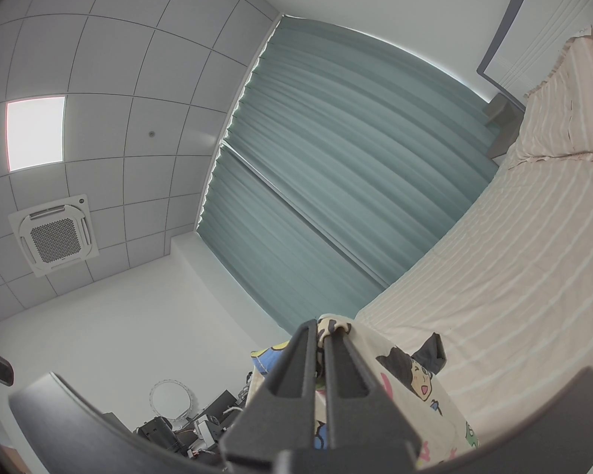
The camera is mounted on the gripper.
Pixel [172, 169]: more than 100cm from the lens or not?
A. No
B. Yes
B. Yes

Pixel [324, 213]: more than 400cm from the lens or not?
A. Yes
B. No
B. No

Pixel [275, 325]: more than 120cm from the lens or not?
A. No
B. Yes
B. Yes

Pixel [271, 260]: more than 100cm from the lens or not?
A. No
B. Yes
B. Yes

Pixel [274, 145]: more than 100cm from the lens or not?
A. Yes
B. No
A. Yes

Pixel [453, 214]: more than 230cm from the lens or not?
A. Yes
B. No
B. No

